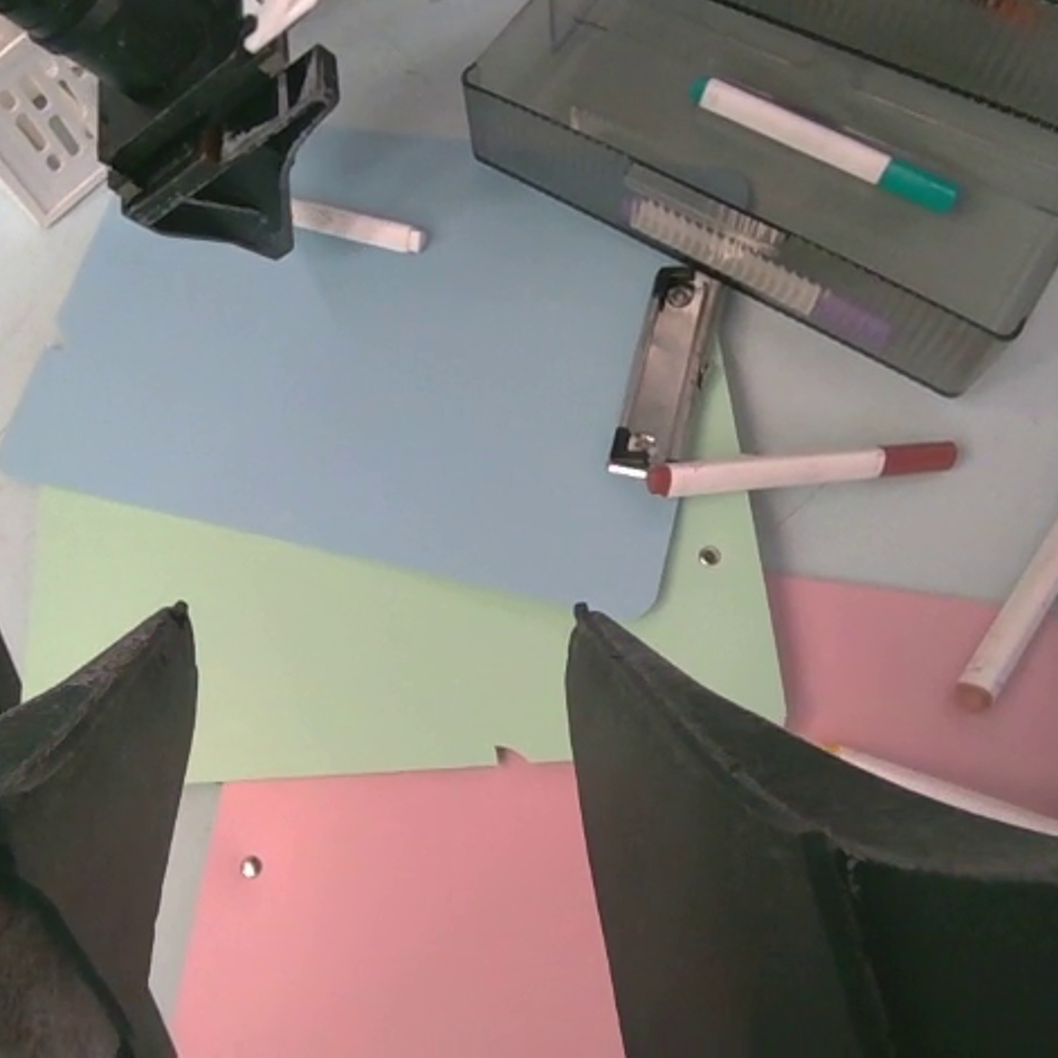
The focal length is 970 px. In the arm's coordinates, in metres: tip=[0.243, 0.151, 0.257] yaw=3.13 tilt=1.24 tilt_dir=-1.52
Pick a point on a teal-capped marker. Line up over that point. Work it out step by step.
Teal-capped marker: at (722, 97)
Where the gripper would land: (493, 767)
Offset right in the picture ≈ 0.114 m
Offset up in the picture ≈ 0.289 m
Picture right, in the arm's axes = (cos(yaw), sin(yaw)) = (cos(3.13), sin(3.13)) = (-1.000, 0.012)
Picture up, in the arm's axes = (-sin(yaw), cos(yaw)) = (-0.012, -1.000)
Move = offset right · picture right + offset up · picture up = 0.114 · (-1.000, 0.012) + 0.289 · (-0.012, -1.000) = (-0.117, -0.288) m
New position = tip + move = (0.243, 0.151) + (-0.117, -0.288) = (0.126, -0.137) m
Length of the move = √((-0.117)² + (-0.288)²) = 0.311 m
Lined up before moving (within 0.02 m)? 0.311 ≥ 0.02, so no
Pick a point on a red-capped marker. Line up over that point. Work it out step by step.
Red-capped marker: at (755, 472)
Where the gripper would land: (493, 767)
Offset right in the picture ≈ 0.105 m
Offset up in the picture ≈ 0.106 m
Picture right, in the arm's axes = (cos(yaw), sin(yaw)) = (cos(3.13), sin(3.13)) = (-1.000, 0.012)
Picture up, in the arm's axes = (-sin(yaw), cos(yaw)) = (-0.012, -1.000)
Move = offset right · picture right + offset up · picture up = 0.105 · (-1.000, 0.012) + 0.106 · (-0.012, -1.000) = (-0.106, -0.105) m
New position = tip + move = (0.243, 0.151) + (-0.106, -0.105) = (0.137, 0.046) m
Length of the move = √((-0.106)² + (-0.105)²) = 0.149 m
Lined up before moving (within 0.02 m)? 0.149 ≥ 0.02, so no
